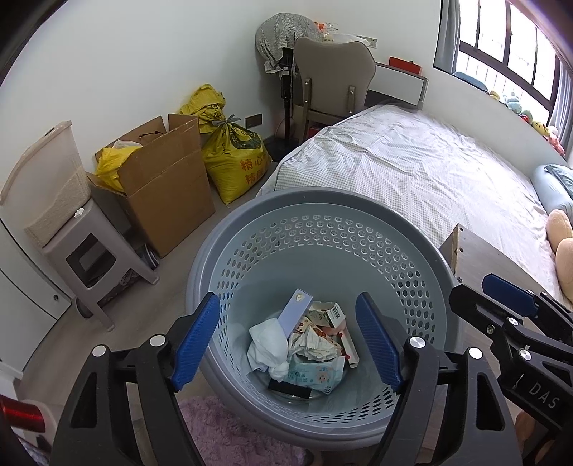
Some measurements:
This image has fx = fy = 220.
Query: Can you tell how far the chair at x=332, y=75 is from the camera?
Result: 0.89 metres.
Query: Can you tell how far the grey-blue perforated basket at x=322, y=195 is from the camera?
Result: 0.26 metres.
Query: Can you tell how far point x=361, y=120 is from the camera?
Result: 0.78 metres.
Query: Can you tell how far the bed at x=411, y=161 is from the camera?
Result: 0.57 metres.
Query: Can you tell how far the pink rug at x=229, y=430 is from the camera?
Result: 0.18 metres.
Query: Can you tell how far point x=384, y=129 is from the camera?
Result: 0.73 metres.
